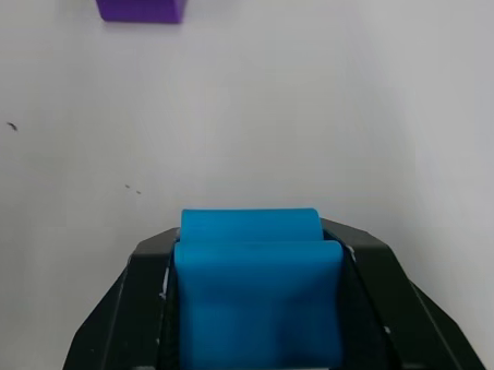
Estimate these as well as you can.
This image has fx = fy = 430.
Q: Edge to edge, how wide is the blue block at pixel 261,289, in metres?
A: 0.028
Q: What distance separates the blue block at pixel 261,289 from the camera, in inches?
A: 3.0
